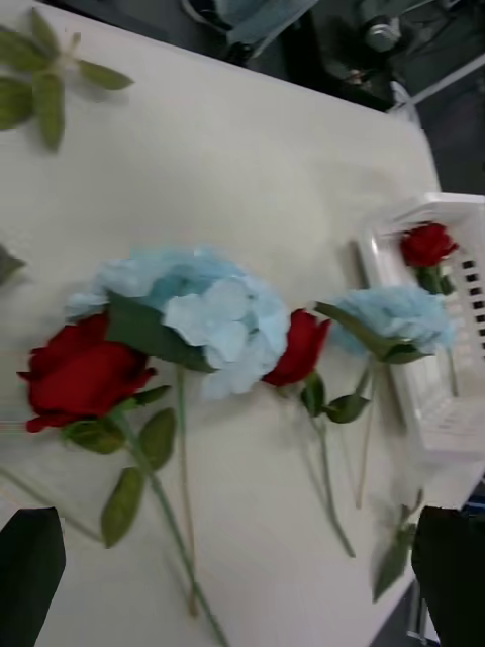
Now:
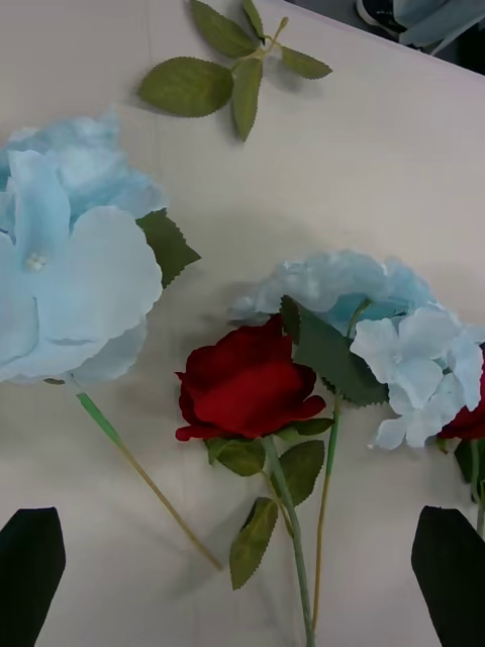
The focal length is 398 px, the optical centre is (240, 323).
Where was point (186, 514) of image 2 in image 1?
[55, 498]
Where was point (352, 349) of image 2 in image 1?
[163, 322]
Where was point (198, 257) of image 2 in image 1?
[23, 263]
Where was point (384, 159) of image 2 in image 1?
[197, 157]
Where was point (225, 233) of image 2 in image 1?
[51, 238]
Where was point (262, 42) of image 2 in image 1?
[57, 57]
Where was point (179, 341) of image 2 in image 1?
[19, 344]
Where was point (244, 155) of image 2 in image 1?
[58, 164]
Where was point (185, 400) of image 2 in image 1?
[32, 396]
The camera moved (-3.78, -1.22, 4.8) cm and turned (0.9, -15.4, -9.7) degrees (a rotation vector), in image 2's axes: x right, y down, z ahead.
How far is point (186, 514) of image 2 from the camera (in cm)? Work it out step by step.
In image 1: (55, 498)
Lens distortion: small
With the camera's turn undone = (55, 498) rotated by (-0.9, 15.4, 9.7) degrees = (148, 467)
Parallax in y = 467 - 514 = -47 px
Pixels from centre = 467 - 323 = 144 px
Depth = (focal length · move down - pixels from centre · move ahead) / parallax = (398 · (-1.22) - 144 · 4.8) / (-47) = (-485.56 - 691.2) / (-47) = -1176.76 / (-47) = 25.0 cm
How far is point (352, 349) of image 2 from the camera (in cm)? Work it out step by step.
In image 1: (163, 322)
Lens distortion: small
With the camera's turn undone = (163, 322) rotated by (-0.9, 15.4, 9.7) degrees = (271, 324)
Parallax in x = 271 - 352 = -81 px
Pixels from centre = 271 - 240 = 31 px
Depth = (focal length · move right - pixels from centre · move ahead) / parallax = (398 · (-3.78) - 31 · 4.8) / (-81) = (-1504.44 - 148.8) / (-81) = -1653.24 / (-81) = 20.4 cm
